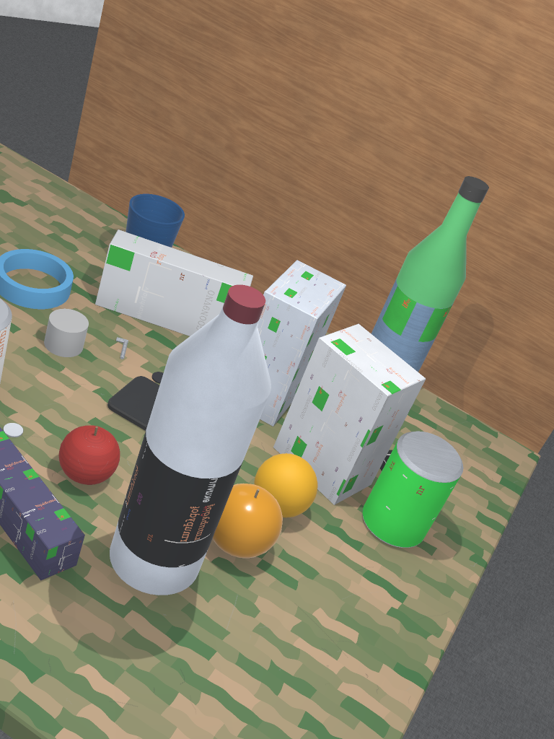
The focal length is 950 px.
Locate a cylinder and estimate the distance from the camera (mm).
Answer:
(66,333), 1082 mm

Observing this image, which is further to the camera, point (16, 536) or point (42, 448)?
point (42, 448)

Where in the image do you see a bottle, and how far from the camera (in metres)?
(430, 281), 1.127 metres

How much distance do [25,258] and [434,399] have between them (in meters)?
0.56

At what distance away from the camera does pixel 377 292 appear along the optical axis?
155.3cm

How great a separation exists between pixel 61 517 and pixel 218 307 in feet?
1.32

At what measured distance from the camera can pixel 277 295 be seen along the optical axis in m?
1.04

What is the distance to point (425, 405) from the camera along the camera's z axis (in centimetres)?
125.2

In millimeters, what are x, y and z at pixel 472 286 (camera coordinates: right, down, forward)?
(301, -128, 1472)

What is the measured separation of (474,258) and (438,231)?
13.59 inches

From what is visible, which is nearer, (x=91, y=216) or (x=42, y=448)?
(x=42, y=448)

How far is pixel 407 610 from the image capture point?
3.151ft

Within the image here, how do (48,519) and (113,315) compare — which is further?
(113,315)

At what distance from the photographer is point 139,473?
32.37 inches

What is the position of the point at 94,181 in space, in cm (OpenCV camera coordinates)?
(-32.9, -34.0, 172.6)

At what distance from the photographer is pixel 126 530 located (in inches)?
33.69

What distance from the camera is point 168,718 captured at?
0.79 metres

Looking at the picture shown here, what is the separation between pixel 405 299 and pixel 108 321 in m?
0.37

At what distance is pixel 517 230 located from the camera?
1402 millimetres
